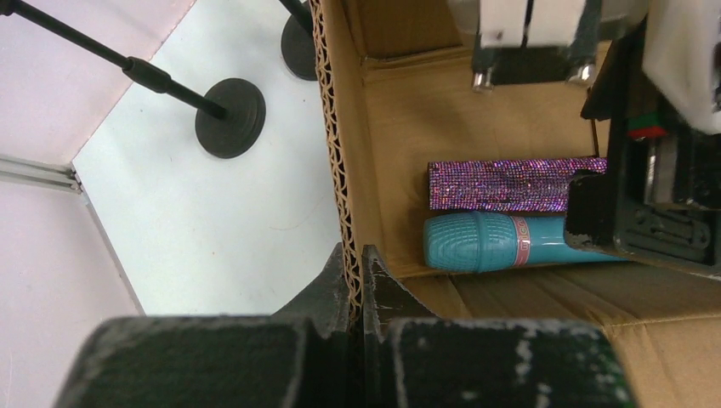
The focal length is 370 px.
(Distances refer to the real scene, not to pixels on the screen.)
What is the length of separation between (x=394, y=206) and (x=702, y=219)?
0.207 m

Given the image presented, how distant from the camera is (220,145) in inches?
19.11

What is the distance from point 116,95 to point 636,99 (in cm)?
71.4

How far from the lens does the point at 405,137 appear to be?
0.304m

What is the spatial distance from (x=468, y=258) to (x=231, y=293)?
0.324 meters

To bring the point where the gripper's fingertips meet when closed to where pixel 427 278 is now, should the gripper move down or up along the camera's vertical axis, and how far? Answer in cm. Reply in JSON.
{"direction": "down", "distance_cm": 4.0}

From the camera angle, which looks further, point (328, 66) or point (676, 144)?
point (328, 66)

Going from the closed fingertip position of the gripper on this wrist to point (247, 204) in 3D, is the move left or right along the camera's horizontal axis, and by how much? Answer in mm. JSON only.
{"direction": "left", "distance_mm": 146}

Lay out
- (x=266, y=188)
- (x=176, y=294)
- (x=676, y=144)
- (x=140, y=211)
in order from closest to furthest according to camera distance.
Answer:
1. (x=676, y=144)
2. (x=266, y=188)
3. (x=176, y=294)
4. (x=140, y=211)

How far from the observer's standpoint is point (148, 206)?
0.537 meters

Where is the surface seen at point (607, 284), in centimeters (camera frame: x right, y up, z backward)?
(15.4, -5.0, -22.9)

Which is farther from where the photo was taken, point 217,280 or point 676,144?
point 217,280

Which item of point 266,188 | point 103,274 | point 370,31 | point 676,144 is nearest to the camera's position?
point 676,144

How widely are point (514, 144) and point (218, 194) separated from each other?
374 millimetres

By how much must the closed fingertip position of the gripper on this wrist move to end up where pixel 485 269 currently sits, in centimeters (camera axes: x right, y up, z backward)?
(8.9, -2.8, -11.4)

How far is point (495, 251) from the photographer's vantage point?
24.8 cm

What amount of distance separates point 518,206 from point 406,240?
89mm

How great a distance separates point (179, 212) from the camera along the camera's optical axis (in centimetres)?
51.2

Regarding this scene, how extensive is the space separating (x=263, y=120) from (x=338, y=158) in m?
0.383

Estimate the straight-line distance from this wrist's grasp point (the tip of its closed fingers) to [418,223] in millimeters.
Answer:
156

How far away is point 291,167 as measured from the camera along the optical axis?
453mm

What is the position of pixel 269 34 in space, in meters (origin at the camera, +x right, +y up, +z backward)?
(-0.129, 0.233, -0.499)

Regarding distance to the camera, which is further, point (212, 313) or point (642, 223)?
point (212, 313)

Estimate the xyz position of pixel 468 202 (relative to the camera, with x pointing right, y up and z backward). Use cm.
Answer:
(7.9, 0.1, -27.5)

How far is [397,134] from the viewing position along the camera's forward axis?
305 millimetres

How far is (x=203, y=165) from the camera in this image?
0.508 meters

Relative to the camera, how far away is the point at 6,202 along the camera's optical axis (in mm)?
548
